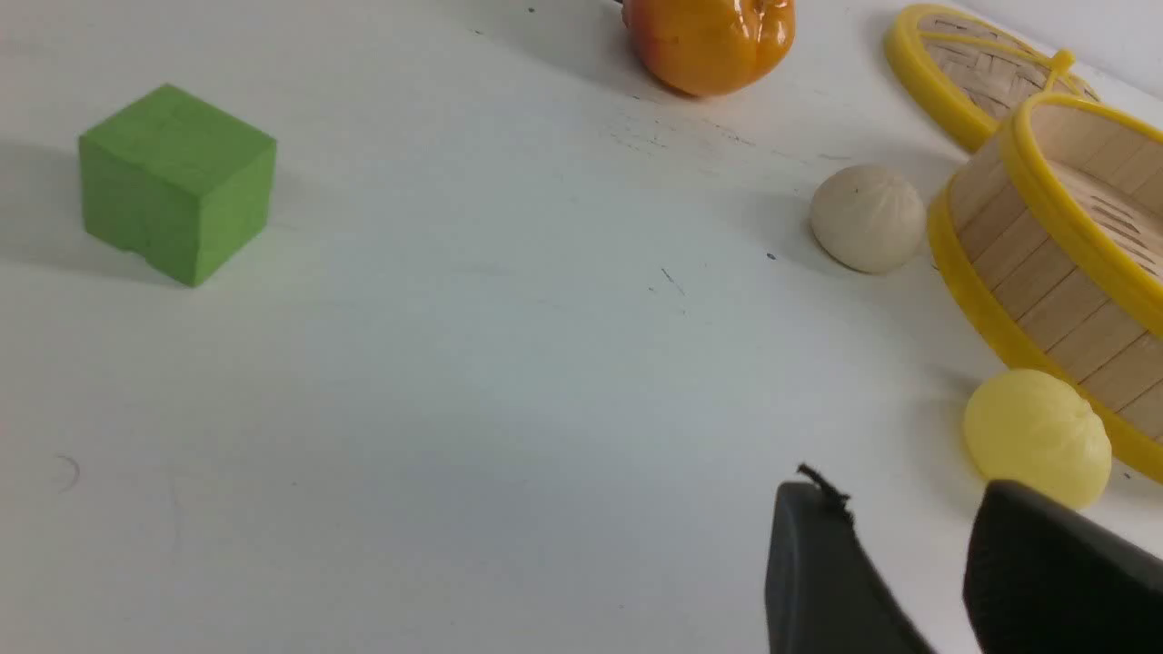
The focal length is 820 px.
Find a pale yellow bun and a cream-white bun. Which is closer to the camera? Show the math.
Pale yellow bun: pixel (1036, 437), depth ≈ 29.1 cm
Cream-white bun: pixel (867, 219), depth ≈ 35.4 cm
Comparison: 29.1 < 35.4
Closer: pale yellow bun
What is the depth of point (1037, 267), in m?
0.36
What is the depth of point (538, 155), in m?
0.34
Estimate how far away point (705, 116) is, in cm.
41.3
